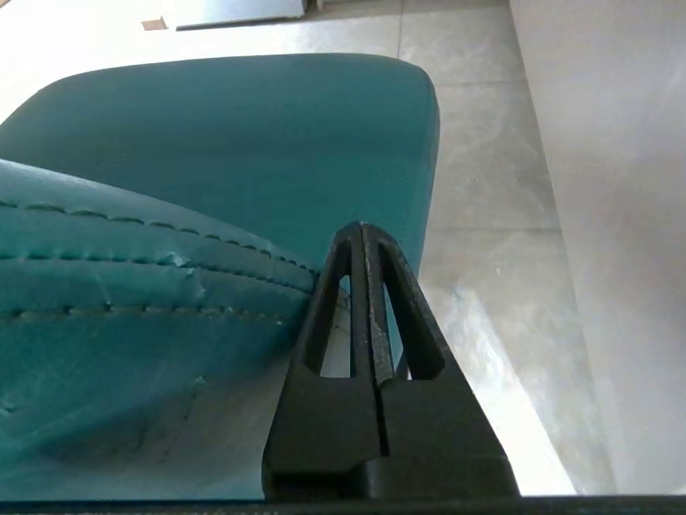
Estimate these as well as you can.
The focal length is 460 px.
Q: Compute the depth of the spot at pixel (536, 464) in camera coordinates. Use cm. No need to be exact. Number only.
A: 71
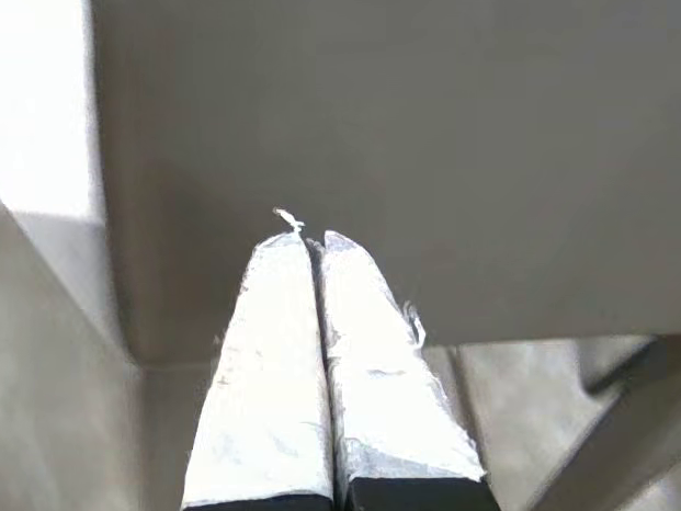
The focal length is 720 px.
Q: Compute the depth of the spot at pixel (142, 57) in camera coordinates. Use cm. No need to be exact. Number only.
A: 19
